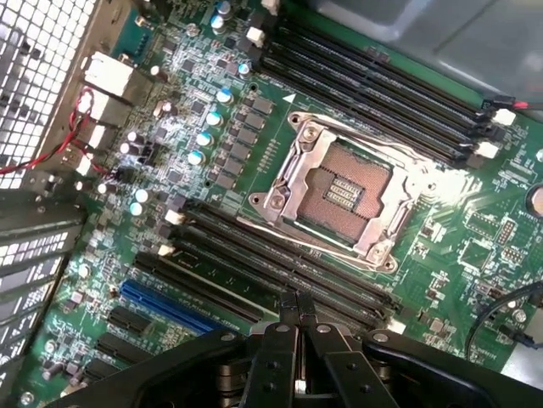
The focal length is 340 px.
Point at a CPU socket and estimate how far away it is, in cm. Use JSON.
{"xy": [348, 186], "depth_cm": 20.7}
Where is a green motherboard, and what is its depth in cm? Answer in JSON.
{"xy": [470, 233], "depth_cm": 20.7}
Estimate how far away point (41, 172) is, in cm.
18.9
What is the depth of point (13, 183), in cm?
17.3
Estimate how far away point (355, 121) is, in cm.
20.6
